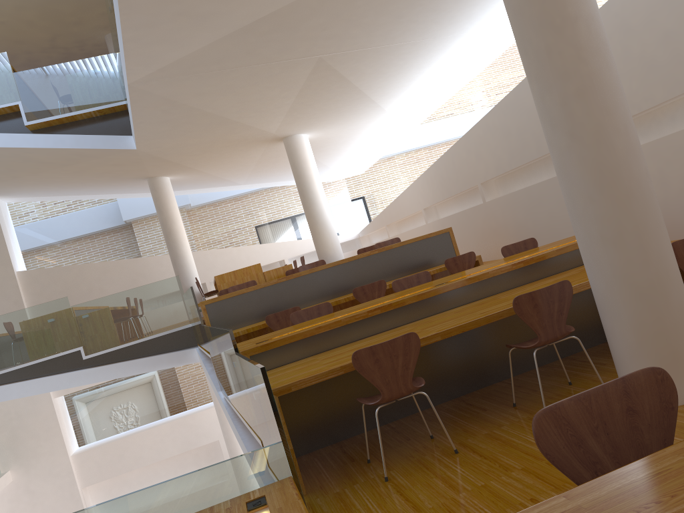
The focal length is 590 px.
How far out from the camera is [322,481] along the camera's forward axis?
334 cm

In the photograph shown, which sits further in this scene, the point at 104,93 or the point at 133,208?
the point at 133,208

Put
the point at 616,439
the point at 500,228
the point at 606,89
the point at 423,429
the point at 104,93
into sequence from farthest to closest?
the point at 104,93 > the point at 500,228 > the point at 423,429 > the point at 606,89 > the point at 616,439

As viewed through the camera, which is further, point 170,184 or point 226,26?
point 170,184

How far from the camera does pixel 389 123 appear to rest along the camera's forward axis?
1031 cm

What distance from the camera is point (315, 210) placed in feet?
32.4

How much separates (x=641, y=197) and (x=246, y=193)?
1188 centimetres

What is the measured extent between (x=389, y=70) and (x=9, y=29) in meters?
7.65

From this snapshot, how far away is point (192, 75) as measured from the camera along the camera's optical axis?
6199 mm

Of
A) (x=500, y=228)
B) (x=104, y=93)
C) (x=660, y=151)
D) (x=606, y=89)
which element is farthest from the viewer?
(x=104, y=93)

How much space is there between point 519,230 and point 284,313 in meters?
3.17

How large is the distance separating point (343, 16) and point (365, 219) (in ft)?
28.0

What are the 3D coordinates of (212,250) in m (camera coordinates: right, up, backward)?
(-2.97, 0.15, -13.62)

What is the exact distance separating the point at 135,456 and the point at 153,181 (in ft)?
19.8

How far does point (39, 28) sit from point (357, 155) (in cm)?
646

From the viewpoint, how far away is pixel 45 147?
885cm

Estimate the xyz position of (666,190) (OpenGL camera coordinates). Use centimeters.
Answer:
(271, 55, -493)

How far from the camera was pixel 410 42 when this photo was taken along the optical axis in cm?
664

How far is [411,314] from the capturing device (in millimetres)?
4236

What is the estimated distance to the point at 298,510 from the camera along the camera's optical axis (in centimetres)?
242

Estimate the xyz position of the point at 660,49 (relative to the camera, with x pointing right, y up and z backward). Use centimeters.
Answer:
(248, 161, -460)

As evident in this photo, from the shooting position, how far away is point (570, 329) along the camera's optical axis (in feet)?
11.5

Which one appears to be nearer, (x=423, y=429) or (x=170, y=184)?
(x=423, y=429)
